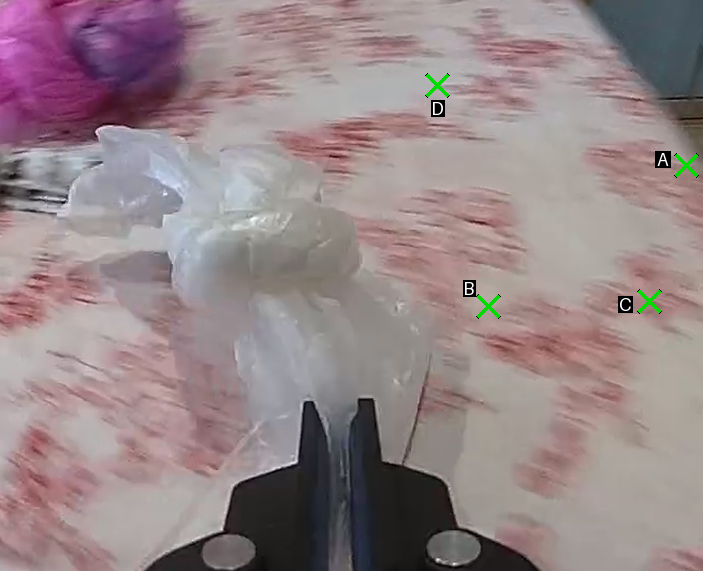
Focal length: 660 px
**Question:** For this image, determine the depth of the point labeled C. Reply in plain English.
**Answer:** The range from the camera to the point labeled C is 17.9cm.

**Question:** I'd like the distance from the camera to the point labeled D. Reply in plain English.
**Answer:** Looking through the camera, the point labeled D is about 25.3cm away.

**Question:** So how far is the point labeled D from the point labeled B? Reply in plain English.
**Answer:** The vector from the point labeled D to the point labeled B has a length of 11.2cm.

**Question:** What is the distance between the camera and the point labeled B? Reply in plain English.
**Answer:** The point labeled B appears at a camera distance of 18.1cm.

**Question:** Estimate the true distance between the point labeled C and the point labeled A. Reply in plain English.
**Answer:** Between the point labeled C and the point labeled A, the distance is 7.2cm.

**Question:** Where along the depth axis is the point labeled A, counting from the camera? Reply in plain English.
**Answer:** From where the picture was taken, the point labeled A is about 21.8cm away.

